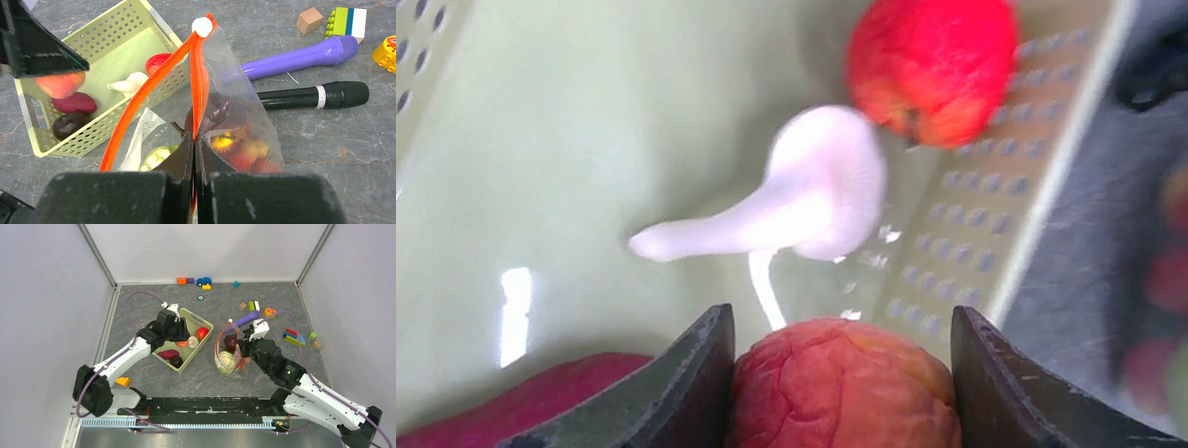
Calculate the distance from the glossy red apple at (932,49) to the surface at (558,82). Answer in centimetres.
14cm
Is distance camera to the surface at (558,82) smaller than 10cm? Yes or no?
no
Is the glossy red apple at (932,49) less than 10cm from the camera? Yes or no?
no
